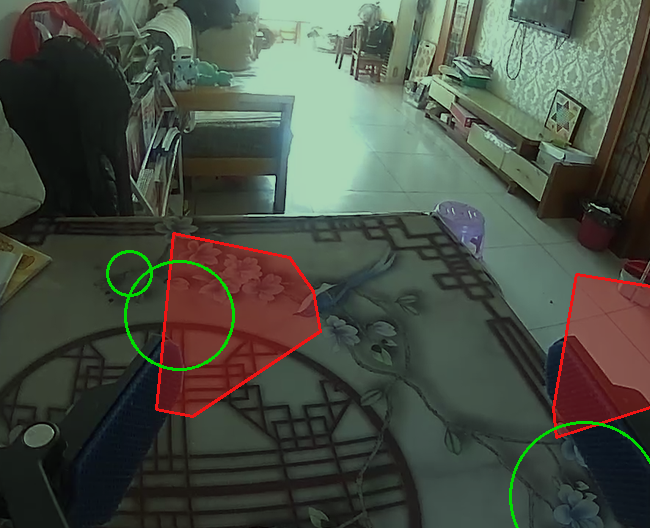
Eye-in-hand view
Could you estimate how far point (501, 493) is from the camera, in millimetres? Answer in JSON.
{"estimate_mm": 365}

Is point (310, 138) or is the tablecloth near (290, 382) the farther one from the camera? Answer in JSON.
{"estimate": "point (310, 138)"}

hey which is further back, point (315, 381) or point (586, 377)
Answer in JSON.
{"estimate": "point (315, 381)"}

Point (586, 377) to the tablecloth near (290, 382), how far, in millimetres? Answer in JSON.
{"estimate_mm": 400}

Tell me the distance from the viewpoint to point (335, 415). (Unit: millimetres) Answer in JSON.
{"estimate_mm": 435}

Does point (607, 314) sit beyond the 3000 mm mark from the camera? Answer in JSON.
{"estimate": false}

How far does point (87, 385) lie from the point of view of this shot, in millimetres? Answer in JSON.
{"estimate_mm": 417}

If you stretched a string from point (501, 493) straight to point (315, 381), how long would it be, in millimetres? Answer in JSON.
{"estimate_mm": 222}

